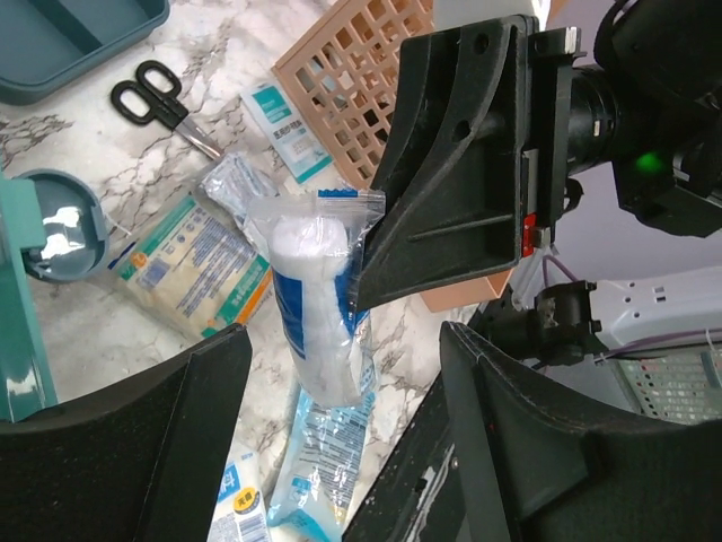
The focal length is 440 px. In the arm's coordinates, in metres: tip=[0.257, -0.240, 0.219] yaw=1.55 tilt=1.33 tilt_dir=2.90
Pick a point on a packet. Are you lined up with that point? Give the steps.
Packet: pixel (319, 296)
Spot straight below the gripper: (301, 344)
Gap right in the picture ≈ -0.002 m
Gap up in the picture ≈ 0.015 m
Picture right, in the arm's axes = (cos(yaw), sin(yaw)) = (cos(1.55), sin(1.55)) = (0.021, 1.000)
Picture up, in the arm's axes = (-sin(yaw), cos(yaw)) = (-1.000, 0.021)
Move = gap right × picture right + gap up × picture up = -0.002 × (0.021, 1.000) + 0.015 × (-1.000, 0.021) = (-0.015, -0.002) m
Goal = tip + move = (0.257, -0.240) + (-0.015, -0.002) = (0.242, -0.242) m
Distance to move = √((-0.015)² + (-0.002)²) = 0.015 m
Lined up (within 0.02 m)? 0.015 < 0.02, so yes
